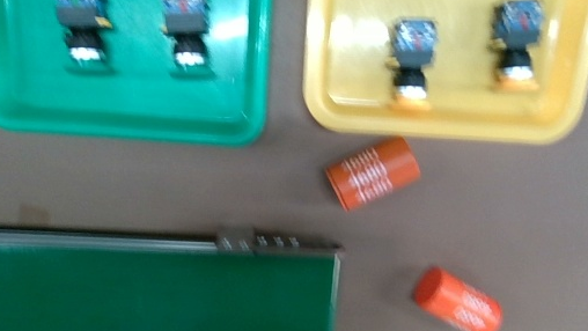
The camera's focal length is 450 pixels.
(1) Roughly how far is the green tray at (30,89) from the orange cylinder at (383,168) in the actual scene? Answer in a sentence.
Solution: The Euclidean distance from the green tray at (30,89) to the orange cylinder at (383,168) measures 337 mm.
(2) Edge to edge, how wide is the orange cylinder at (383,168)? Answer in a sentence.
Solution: The true width of the orange cylinder at (383,168) is 48 mm.
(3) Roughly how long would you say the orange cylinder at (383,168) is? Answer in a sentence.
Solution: Based on the photo, the length of the orange cylinder at (383,168) is estimated at 82 mm.
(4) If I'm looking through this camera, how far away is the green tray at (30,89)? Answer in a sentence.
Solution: In camera coordinates, the green tray at (30,89) has a depth of 412 mm.
